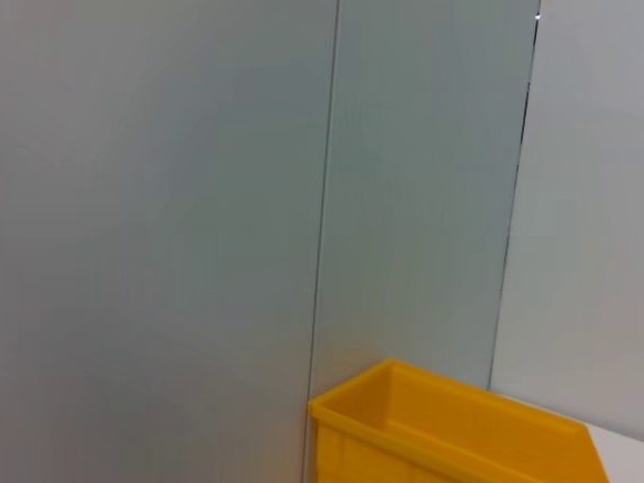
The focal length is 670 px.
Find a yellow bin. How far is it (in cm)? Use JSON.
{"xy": [398, 424], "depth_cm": 66.9}
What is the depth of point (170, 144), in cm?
41.3
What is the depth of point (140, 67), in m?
0.386
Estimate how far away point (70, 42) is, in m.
0.351
